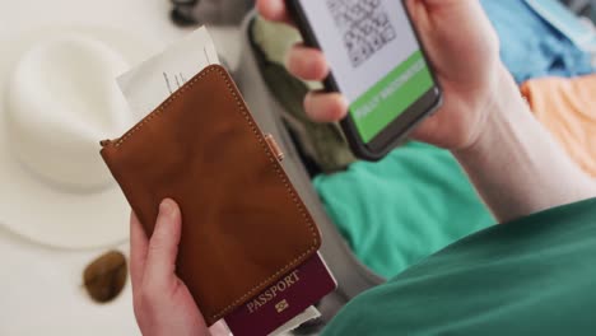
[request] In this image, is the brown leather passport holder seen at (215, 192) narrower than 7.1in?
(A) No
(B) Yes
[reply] B
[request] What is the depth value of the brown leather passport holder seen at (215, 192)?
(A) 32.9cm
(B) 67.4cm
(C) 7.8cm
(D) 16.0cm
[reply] B
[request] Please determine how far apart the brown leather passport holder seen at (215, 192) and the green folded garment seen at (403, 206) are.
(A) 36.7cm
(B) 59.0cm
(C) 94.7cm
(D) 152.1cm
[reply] A
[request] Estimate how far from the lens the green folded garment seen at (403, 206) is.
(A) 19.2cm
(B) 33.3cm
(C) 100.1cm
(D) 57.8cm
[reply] C
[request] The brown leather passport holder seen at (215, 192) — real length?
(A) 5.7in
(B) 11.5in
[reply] A
